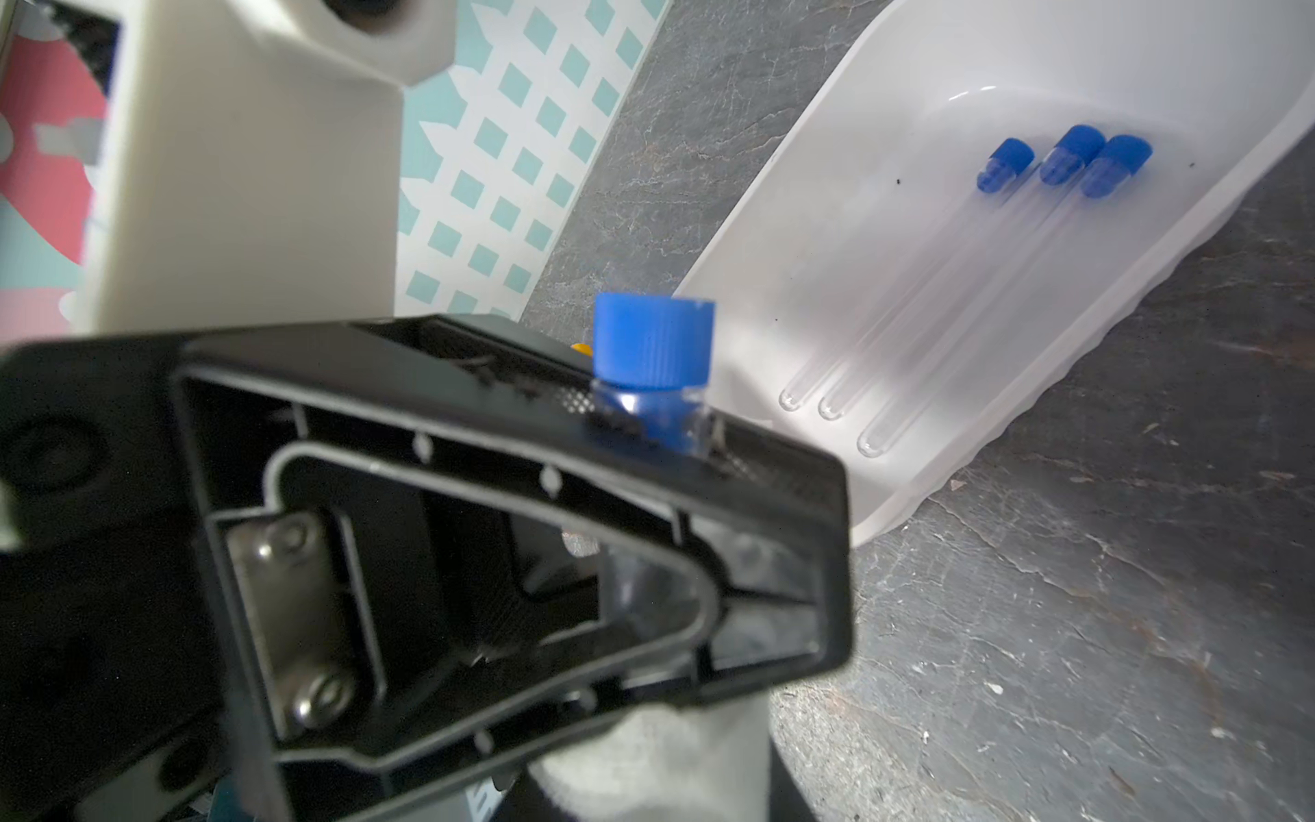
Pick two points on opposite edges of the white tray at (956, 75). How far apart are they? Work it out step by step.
Actual size ~ 16.9 cm
Edge pixels: (858, 39), (1121, 317)
Size in pixels = sqrt((1121 - 858)**2 + (317 - 39)**2) = 383 px
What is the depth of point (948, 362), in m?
0.225
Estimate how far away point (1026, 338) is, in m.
0.207
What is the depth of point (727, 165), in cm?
37.4
